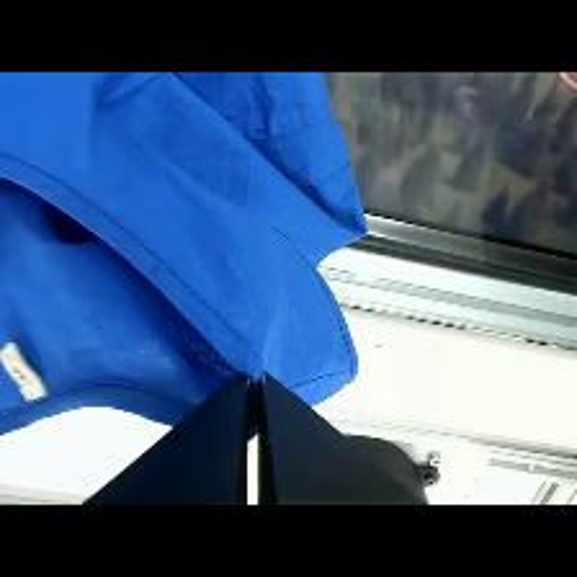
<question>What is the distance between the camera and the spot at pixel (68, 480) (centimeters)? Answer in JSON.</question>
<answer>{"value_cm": 46.2}</answer>
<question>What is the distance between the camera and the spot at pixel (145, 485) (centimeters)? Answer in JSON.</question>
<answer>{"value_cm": 10.9}</answer>
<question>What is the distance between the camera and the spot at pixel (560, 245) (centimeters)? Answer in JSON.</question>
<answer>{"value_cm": 37.0}</answer>
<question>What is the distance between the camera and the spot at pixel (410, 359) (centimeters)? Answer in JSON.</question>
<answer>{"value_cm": 40.9}</answer>
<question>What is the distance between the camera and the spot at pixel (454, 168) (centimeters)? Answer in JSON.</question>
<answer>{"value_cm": 34.5}</answer>
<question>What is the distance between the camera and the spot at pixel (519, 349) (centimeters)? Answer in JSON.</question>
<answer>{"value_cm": 40.7}</answer>
